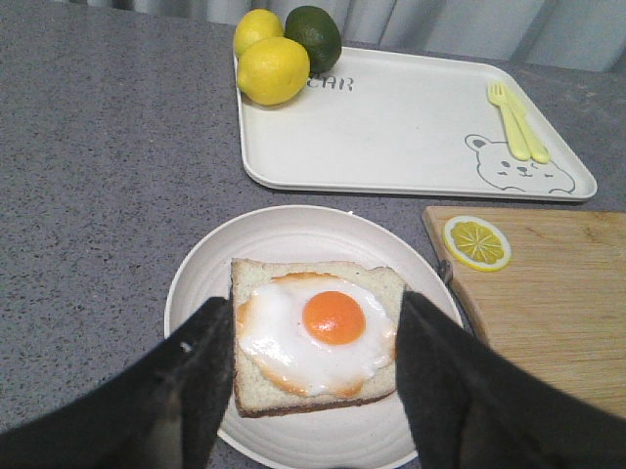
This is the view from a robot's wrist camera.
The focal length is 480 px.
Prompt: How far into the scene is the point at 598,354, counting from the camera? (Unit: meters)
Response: 0.357 meters

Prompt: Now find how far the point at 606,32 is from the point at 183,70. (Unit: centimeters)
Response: 64.5 centimeters

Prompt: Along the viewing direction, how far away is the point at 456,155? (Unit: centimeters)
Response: 52.3 centimeters

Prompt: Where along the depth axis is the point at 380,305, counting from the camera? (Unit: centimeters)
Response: 33.6 centimeters

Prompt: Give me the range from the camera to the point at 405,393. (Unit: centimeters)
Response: 11.0 centimeters

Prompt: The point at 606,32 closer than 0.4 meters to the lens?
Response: nope

